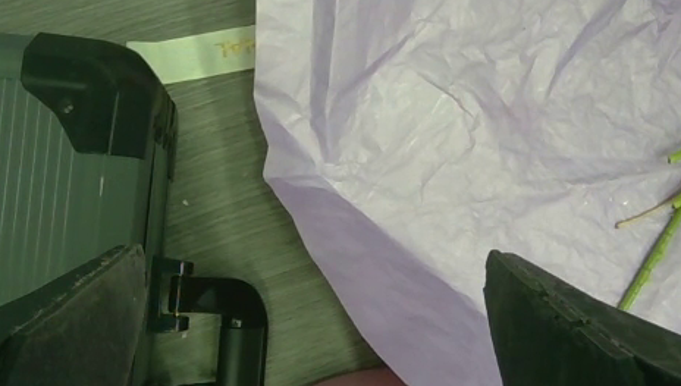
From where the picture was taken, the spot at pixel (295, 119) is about 13.1 inches away.
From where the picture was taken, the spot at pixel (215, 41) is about 14.2 inches away.
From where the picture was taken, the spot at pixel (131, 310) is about 5.4 inches away.
